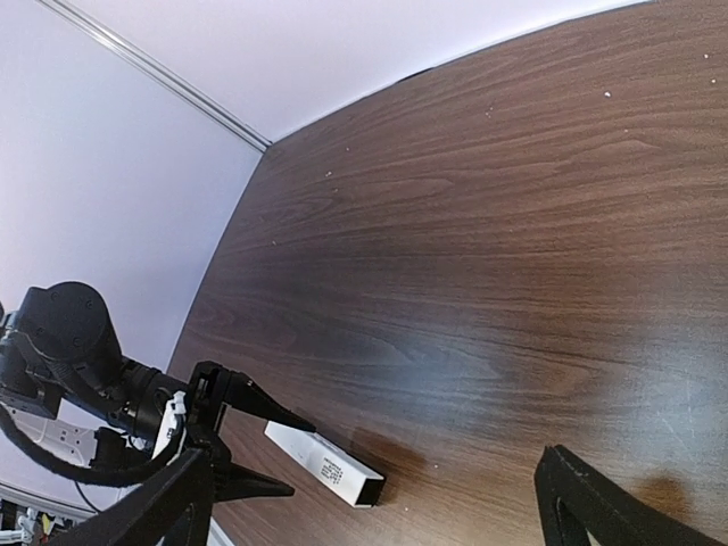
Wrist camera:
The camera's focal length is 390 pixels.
For this image, is the camera closer to the surface at <239, 68> or not, when compared with the surface at <298, 498>?
Answer:
No.
Is the surface at <253, 463> less than 30 cm out from the lens?
Answer:
No.
Report the point-to-point distance between the surface at <601, 349> and the surface at <298, 498>.
Answer:
30.1 cm.
